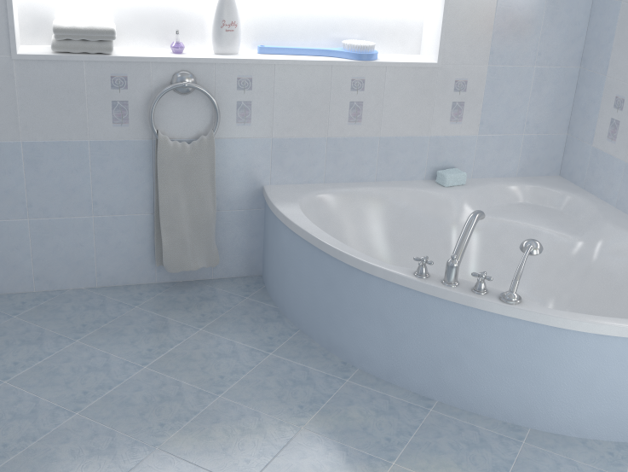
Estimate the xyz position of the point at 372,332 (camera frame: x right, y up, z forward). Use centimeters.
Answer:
(22, -36, 278)

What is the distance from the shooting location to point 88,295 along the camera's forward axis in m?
3.29

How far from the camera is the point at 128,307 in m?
3.22

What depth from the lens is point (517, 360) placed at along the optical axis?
2516 mm

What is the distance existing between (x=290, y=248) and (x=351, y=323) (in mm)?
446

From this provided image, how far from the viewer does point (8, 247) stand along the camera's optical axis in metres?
3.20

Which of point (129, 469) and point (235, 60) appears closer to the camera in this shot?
point (129, 469)

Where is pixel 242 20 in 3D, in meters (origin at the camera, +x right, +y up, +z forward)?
(-0.31, 0.93, 3.28)

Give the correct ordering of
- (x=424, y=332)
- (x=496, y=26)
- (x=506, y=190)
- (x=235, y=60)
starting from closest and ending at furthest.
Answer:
(x=424, y=332), (x=235, y=60), (x=496, y=26), (x=506, y=190)

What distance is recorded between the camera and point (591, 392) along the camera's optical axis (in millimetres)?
2478

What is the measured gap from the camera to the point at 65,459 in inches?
91.8

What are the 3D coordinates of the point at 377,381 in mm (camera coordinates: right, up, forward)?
(238, -538, 2806)

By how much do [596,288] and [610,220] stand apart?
322 millimetres

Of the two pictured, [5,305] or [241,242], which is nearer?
[5,305]

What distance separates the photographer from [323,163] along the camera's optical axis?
135 inches

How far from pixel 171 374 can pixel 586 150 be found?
2.21m

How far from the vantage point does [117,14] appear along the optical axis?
3.13m

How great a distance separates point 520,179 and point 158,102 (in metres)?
1.78

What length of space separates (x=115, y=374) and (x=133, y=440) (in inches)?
15.5

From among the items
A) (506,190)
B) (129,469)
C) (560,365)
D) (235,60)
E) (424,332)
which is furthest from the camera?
(506,190)

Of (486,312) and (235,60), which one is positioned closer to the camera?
(486,312)

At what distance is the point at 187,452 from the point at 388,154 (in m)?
1.71

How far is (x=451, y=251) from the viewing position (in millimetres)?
3448
